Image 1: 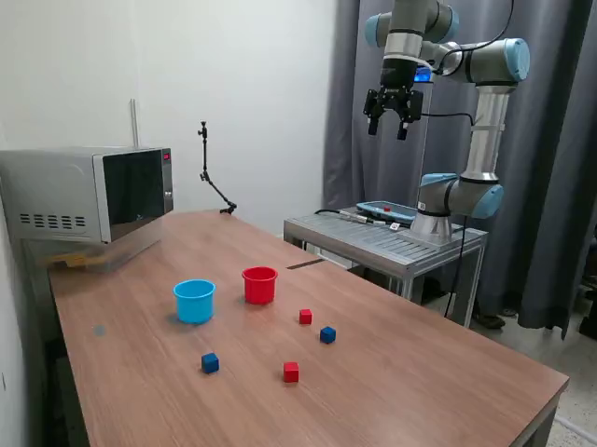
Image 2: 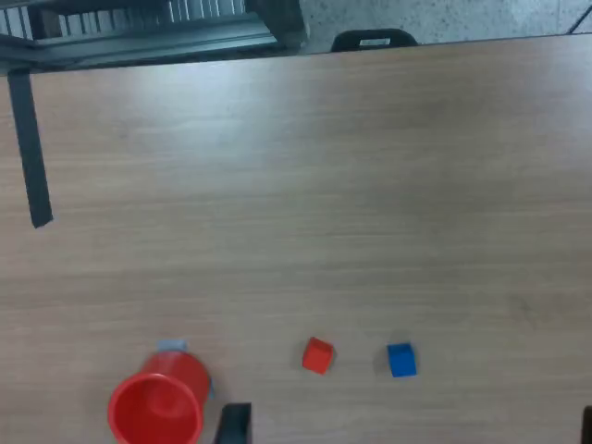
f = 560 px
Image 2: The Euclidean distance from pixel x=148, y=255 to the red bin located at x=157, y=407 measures 6.8 inches.
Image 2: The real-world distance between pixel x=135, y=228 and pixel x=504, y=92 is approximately 15.7 inches.
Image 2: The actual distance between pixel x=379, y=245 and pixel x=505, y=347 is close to 6.9 inches.
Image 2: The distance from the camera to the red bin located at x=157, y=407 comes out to 25.1 inches.
